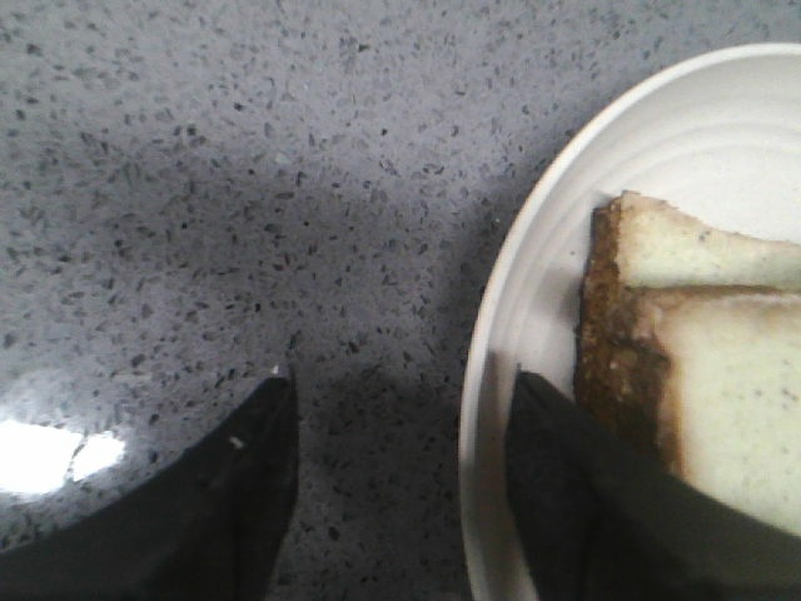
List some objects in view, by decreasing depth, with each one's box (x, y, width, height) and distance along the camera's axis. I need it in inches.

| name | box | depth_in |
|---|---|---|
| white plate | [459, 44, 342, 557] | 6.8 |
| bread slice | [574, 192, 227, 264] | 5.9 |
| bread slice | [610, 287, 191, 248] | 4.5 |

